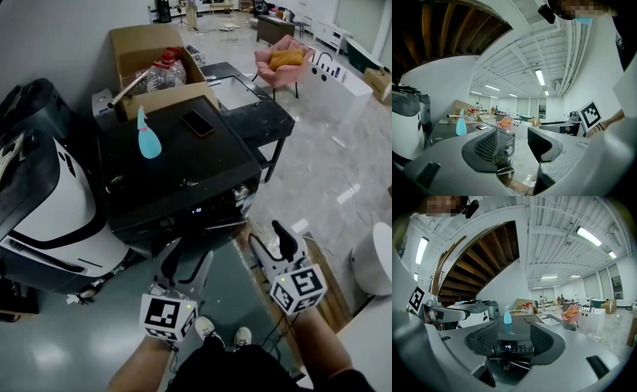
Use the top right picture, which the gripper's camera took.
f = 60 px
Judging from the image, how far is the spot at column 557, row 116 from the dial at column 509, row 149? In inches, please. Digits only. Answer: 225.3
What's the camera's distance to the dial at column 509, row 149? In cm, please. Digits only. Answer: 34.9
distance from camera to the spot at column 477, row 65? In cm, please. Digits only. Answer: 171.4
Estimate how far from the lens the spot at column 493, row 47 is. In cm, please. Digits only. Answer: 108.9
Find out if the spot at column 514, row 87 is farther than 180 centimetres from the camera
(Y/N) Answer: Y
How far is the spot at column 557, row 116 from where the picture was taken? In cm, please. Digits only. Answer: 444.6
